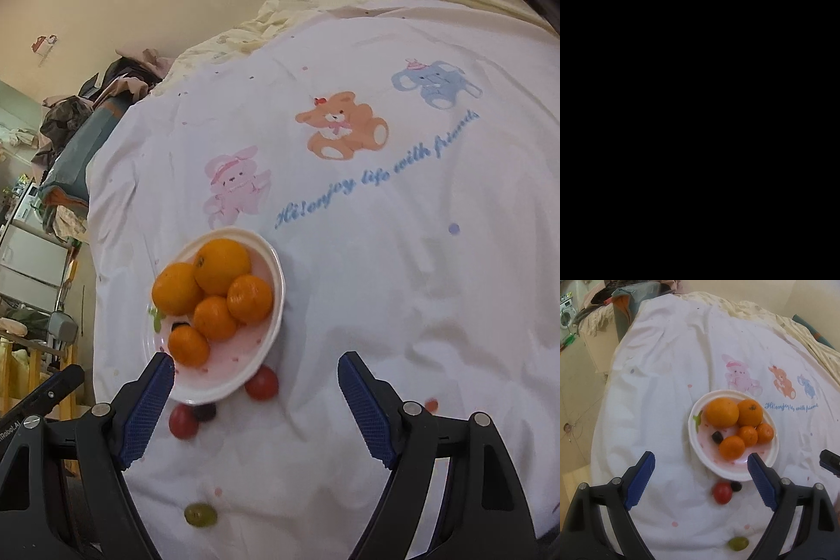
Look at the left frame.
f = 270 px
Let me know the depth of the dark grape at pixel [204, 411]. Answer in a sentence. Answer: It's 23 centimetres away.
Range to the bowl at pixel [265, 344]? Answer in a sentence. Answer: The depth is 22 centimetres.
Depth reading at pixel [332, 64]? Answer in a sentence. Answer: It's roughly 34 centimetres from the lens.
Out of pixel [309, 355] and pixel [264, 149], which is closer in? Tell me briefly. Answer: Closer: pixel [309, 355]
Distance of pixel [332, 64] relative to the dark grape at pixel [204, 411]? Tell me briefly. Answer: Roughly 54 centimetres in a straight line.
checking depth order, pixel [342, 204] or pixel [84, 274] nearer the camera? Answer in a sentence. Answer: Pretty sure it's pixel [342, 204].
